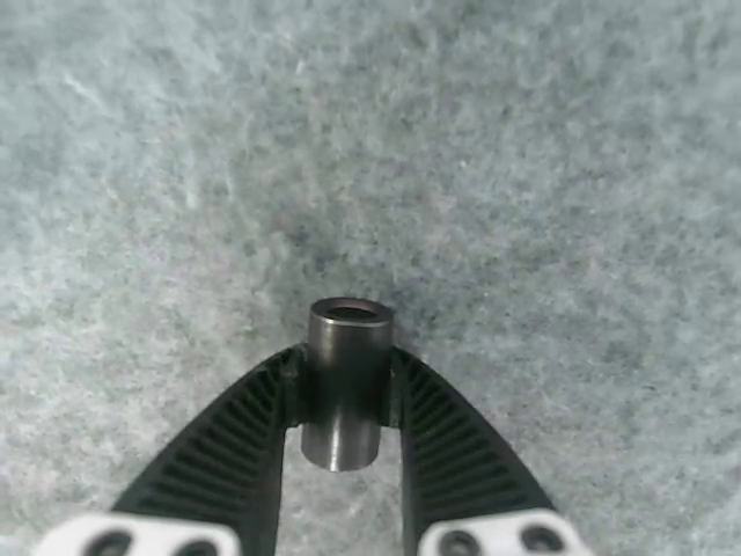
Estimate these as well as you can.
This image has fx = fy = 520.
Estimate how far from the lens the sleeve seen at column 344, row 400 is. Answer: 0.112 metres
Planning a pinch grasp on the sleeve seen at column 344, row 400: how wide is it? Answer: 0.019 metres
